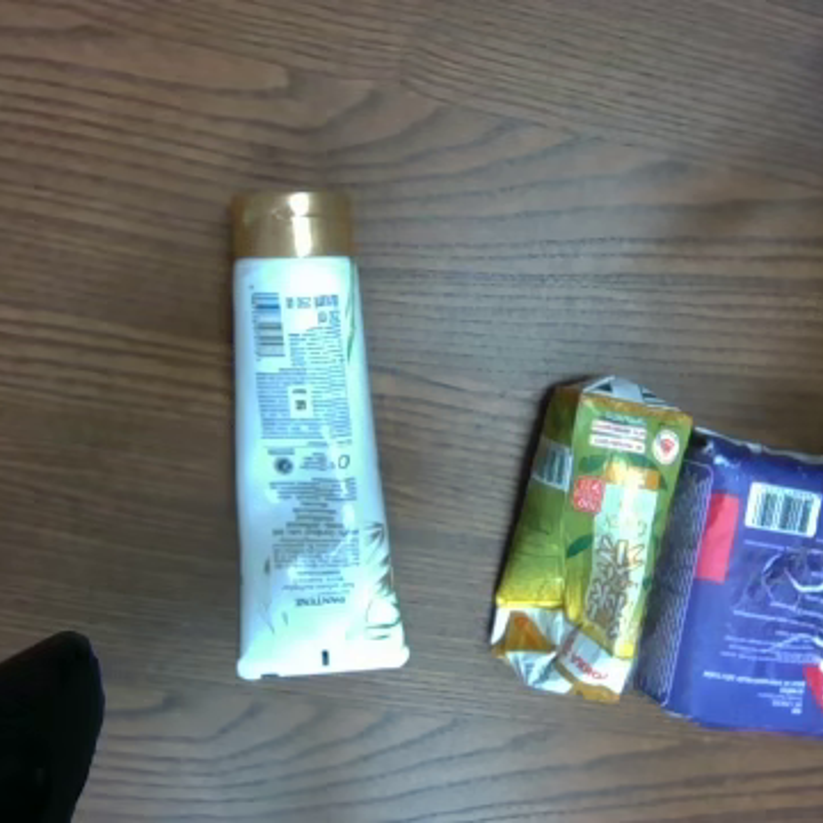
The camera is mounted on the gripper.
From the tips of the fingers, how far forward along the approach axis is the purple Carefree pack?
(A) 190 mm (B) 276 mm (C) 400 mm (D) 131 mm
A
To grab the purple Carefree pack, do I steer left or right?
(A) left (B) right
B
